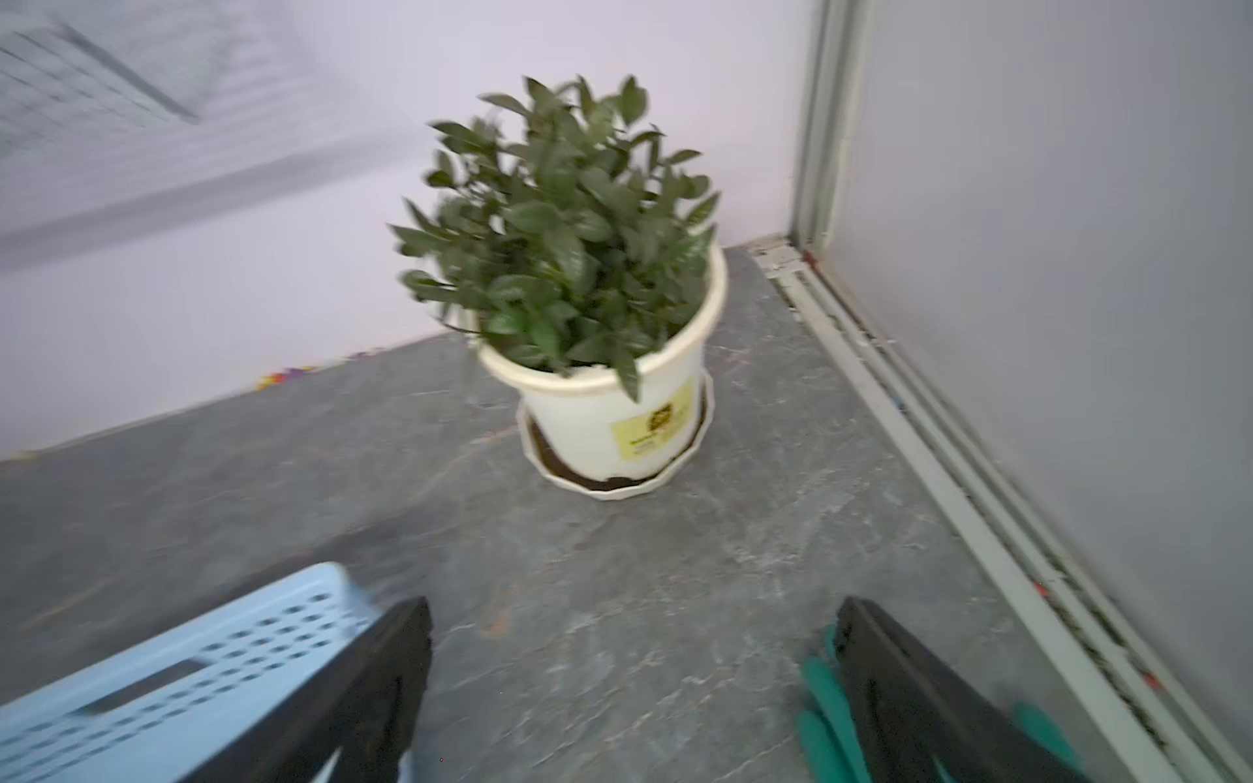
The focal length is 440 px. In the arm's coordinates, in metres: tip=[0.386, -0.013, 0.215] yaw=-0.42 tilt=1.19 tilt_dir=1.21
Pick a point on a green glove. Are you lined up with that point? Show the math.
Green glove: at (821, 746)
Going straight down, the gripper lands at: (675, 734)
Error right in the image ≈ 0.075 m
Error up in the image ≈ -0.005 m
Image right, in the arm's axes = (cos(yaw), sin(yaw)) = (cos(-0.42), sin(-0.42)) = (0.913, -0.408)
Image up, in the arm's axes = (-sin(yaw), cos(yaw)) = (0.408, 0.913)
Move = error right · image right + error up · image up = 0.075 · (0.913, -0.408) + (-0.005) · (0.408, 0.913) = (0.066, -0.035) m
Goal = tip + move = (0.386, -0.013) + (0.066, -0.035) = (0.452, -0.048) m
Length of the move = √(0.066² + (-0.035)²) = 0.075 m
Lined up (within 0.02 m)? 0.075 ≥ 0.02, so no
